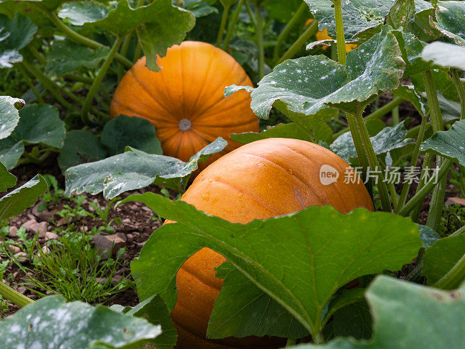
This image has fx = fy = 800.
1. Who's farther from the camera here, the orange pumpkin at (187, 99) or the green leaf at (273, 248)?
The orange pumpkin is the farther one.
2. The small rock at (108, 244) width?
Roughly 0.2 ft.
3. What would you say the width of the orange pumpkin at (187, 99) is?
I'd estimate 1.0 ft.
